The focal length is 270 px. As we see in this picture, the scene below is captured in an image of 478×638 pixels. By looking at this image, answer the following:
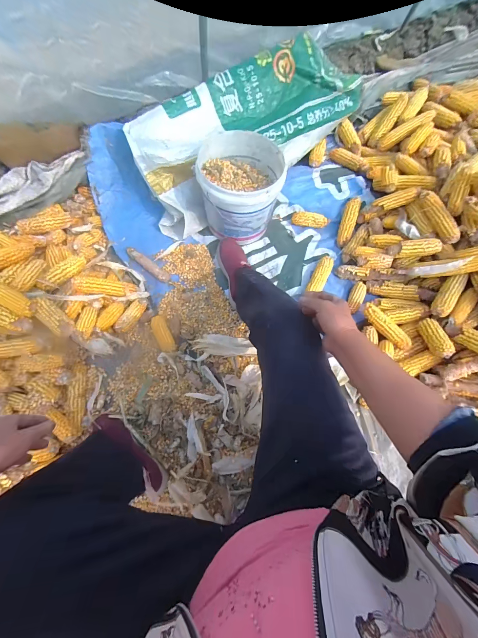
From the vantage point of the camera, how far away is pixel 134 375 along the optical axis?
0.820 metres

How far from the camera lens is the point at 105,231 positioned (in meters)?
0.988

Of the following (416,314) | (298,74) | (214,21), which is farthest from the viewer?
(214,21)

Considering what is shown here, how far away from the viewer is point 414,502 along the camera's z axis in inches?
11.03

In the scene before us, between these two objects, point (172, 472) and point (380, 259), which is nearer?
point (172, 472)

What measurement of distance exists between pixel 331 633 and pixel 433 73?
1.748m

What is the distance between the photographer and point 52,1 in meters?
1.360

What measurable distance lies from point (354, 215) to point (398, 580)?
994 millimetres

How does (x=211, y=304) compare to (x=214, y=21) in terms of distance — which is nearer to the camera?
(x=211, y=304)

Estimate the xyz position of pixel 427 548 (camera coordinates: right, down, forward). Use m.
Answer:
(0.128, 0.156, 0.187)

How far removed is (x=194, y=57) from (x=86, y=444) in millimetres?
1459

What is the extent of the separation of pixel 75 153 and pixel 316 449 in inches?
45.25

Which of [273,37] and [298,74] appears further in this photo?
[273,37]

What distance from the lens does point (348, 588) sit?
20.2 cm

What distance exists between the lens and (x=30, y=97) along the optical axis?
4.003 feet

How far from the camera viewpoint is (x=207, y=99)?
89.3 centimetres

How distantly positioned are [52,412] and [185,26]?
5.453 feet

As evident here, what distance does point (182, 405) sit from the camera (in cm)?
79.5

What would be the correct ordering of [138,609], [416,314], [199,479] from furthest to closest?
[416,314] → [199,479] → [138,609]

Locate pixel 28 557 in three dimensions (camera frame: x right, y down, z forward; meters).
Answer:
(-0.248, 0.280, 0.321)

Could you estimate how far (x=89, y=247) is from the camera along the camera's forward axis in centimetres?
94.9

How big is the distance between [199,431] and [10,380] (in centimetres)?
51.7

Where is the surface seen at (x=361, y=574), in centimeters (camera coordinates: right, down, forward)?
(9.5, 19.8, 21.2)
